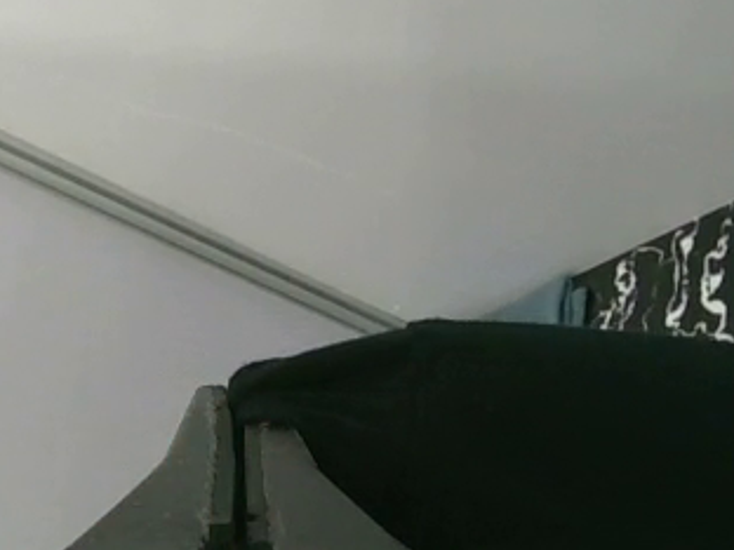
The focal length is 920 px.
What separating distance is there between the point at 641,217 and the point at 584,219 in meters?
0.053

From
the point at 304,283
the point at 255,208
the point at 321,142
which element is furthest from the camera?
the point at 304,283

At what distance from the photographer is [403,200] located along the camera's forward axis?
0.967 meters

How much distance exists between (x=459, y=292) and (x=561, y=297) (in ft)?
0.448

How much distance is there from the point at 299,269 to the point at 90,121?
1.050 ft

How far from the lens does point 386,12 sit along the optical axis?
2.462 feet

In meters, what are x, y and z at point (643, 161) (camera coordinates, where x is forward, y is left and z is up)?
(0.868, -0.246, 0.102)

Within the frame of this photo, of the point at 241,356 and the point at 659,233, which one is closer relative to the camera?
the point at 659,233

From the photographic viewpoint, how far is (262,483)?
0.337 feet

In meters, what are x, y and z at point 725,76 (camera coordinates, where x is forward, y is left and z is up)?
(0.764, -0.279, 0.156)

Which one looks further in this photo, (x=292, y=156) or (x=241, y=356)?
(x=241, y=356)

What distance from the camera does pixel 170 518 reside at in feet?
0.297

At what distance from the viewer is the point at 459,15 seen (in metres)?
0.745

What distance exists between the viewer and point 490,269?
1.059m

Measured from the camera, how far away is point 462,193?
946mm

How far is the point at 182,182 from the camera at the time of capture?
0.997m

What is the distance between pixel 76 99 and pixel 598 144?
0.500 metres

